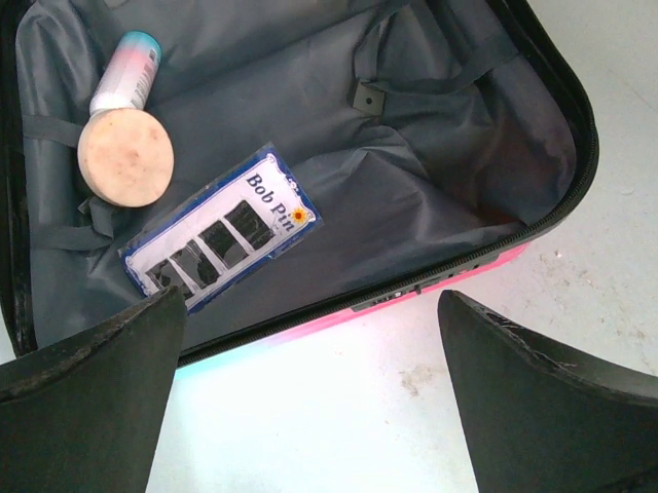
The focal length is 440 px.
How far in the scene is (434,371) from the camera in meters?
0.34

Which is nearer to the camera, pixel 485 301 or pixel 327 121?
pixel 485 301

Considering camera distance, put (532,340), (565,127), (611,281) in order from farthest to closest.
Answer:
(611,281) > (565,127) > (532,340)

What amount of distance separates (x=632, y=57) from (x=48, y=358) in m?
0.49

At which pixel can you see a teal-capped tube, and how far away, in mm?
[124, 70], 426 mm

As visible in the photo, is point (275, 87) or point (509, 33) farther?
point (275, 87)

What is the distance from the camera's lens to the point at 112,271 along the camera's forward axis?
386mm

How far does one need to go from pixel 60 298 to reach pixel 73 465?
304 millimetres

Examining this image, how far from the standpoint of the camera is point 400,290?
26.3cm

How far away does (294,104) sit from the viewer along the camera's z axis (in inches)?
16.91

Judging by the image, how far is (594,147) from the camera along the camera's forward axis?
10.26 inches

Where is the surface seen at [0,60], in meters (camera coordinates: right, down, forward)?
(-0.293, -0.167, 0.381)

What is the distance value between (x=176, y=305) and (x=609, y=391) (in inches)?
4.67

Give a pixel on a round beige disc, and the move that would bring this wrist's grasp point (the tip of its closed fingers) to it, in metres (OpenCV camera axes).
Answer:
(124, 156), offset (-0.175, -0.098, 0.239)

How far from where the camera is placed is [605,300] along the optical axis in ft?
1.11

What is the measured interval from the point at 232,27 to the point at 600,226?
0.41 metres

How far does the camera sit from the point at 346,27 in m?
0.43

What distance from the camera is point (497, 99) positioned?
0.33m

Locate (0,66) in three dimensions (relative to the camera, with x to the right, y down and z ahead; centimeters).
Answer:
(-29.2, -16.0, 37.9)
